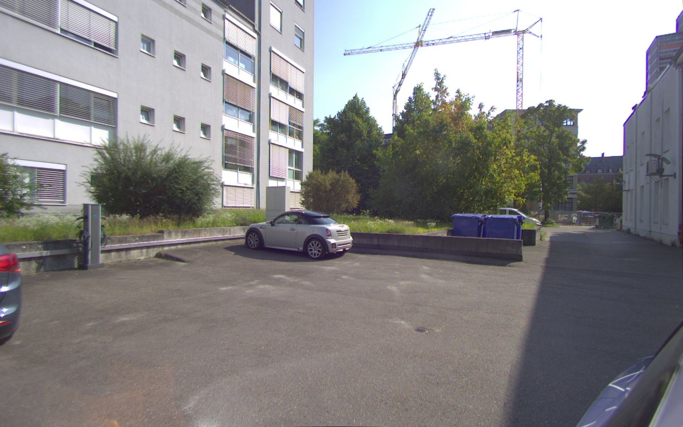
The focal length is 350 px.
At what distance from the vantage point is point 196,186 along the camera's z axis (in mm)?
11536

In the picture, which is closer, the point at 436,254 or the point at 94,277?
the point at 94,277

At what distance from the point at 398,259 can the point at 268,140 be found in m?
16.2

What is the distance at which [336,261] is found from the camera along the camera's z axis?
987 cm

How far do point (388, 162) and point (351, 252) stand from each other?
36.9ft

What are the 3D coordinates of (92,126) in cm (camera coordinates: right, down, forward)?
(-963, -316, 1390)

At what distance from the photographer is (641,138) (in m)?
24.8

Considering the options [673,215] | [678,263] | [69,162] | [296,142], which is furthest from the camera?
[296,142]

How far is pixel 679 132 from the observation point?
1697cm

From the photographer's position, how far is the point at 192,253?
10.00 meters

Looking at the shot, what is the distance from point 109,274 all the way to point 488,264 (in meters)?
9.14

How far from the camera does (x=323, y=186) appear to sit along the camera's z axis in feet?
72.2

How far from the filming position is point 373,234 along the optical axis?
12172 mm

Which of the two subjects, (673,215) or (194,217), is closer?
(194,217)

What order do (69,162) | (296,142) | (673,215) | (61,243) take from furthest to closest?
(296,142) > (673,215) > (69,162) > (61,243)

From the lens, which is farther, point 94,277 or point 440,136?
point 440,136

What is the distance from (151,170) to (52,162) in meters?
4.69

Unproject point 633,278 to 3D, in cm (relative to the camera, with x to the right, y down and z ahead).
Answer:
(639, 143, 761)

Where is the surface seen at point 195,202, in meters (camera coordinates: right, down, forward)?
(-4.78, -0.22, 11.90)

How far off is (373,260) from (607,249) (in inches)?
428

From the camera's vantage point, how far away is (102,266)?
830 cm

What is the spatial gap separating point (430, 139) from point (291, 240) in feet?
49.6

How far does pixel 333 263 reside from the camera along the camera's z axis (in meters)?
9.54
